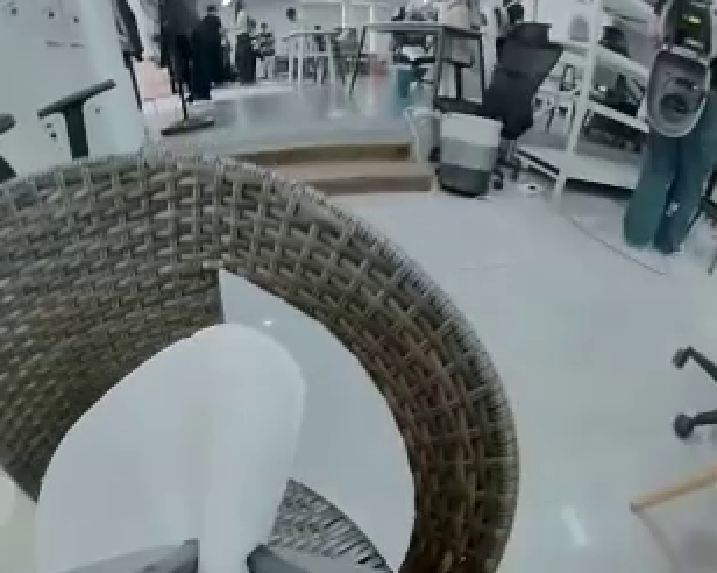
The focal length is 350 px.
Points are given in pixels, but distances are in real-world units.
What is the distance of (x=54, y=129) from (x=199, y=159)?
1271mm

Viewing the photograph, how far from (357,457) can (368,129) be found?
2.38 m

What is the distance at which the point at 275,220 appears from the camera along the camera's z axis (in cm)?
25.7

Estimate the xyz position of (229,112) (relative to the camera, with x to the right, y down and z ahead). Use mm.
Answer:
(-1044, -1612, 2999)

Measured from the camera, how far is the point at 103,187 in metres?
0.22

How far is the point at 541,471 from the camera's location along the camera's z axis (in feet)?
2.69

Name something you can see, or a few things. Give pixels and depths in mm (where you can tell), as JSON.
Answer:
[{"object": "round dark wicker chair", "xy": [150, 241], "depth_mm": 245}, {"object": "white seat cushion", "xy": [173, 439]}]

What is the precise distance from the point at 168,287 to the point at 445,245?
1515 mm

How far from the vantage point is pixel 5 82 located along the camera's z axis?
738mm

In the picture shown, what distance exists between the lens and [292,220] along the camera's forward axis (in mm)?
258

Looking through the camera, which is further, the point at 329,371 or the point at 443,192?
the point at 443,192

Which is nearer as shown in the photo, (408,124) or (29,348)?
(29,348)

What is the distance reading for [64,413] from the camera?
22.6cm

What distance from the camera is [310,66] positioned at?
4.83m

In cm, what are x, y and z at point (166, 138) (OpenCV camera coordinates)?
(-126.3, -112.4, 224.3)

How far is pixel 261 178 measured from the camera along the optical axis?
253 millimetres

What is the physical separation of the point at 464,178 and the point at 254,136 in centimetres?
133.3
